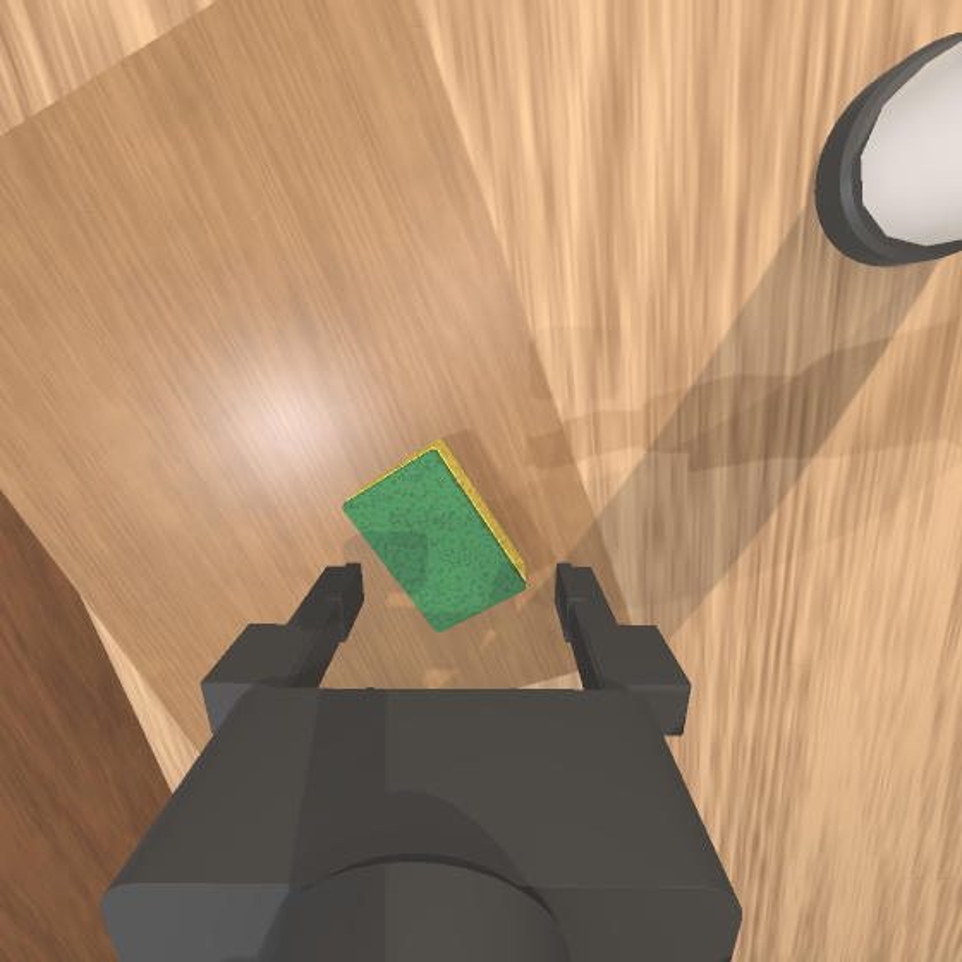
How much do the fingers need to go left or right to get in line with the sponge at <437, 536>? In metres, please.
Left by 0.018 m
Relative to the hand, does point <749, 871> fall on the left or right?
Right
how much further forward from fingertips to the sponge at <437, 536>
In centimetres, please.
8.8 cm
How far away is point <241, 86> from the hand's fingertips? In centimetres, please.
27.0 cm
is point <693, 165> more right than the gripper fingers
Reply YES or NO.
YES
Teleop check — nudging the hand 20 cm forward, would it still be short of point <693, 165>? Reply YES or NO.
NO
